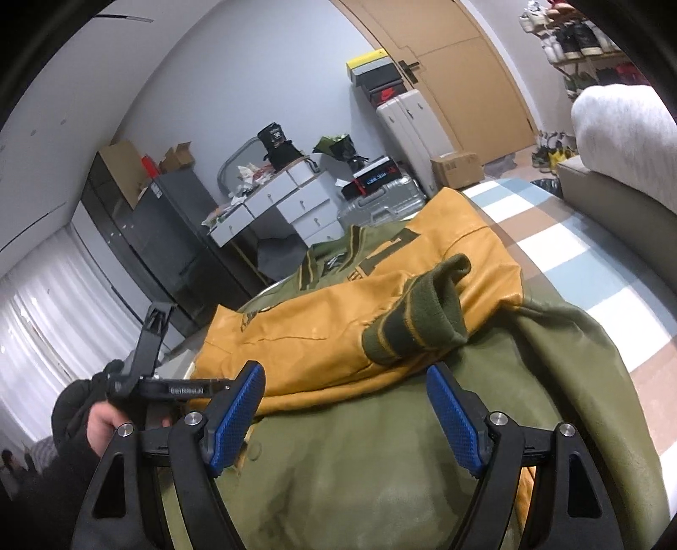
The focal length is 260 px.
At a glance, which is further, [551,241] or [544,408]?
[551,241]

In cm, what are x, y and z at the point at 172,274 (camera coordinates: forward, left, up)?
(192.1, 153.6, 14.5)

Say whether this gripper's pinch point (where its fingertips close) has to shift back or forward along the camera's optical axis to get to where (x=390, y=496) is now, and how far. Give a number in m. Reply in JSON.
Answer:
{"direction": "back", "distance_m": 0.028}

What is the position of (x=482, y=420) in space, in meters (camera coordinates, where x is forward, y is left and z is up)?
(0.070, -0.045, -0.043)

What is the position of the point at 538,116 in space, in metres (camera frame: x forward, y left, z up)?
(1.170, -1.387, 1.263)

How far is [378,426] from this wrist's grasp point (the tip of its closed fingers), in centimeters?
5.1

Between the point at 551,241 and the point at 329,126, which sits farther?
the point at 329,126

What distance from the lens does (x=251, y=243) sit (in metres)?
2.00

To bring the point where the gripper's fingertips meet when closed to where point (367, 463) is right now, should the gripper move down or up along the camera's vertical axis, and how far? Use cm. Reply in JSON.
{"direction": "down", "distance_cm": 6.1}

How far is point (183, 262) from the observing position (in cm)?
182.5

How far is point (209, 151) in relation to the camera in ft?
5.56

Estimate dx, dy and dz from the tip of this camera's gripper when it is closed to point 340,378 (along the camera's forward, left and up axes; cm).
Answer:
(4.2, 0.6, -2.3)

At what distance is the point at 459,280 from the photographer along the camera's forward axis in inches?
6.49

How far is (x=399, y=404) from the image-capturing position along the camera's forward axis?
149mm

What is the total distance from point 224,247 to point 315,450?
77.59 inches

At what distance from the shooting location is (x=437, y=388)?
9.7cm

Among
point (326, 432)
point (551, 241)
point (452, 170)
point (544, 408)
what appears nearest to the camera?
point (544, 408)

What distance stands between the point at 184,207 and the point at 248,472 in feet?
6.54

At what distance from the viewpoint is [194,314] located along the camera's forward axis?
7.145ft

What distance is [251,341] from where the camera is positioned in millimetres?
344

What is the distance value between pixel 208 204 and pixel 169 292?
0.92 meters

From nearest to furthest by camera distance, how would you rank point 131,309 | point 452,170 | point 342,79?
point 452,170 → point 342,79 → point 131,309

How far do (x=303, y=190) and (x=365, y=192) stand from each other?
433 mm

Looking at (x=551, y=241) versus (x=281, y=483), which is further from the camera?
(x=551, y=241)

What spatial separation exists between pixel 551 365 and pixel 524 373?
1.8 cm

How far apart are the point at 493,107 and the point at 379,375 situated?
2011mm

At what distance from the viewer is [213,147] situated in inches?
66.12
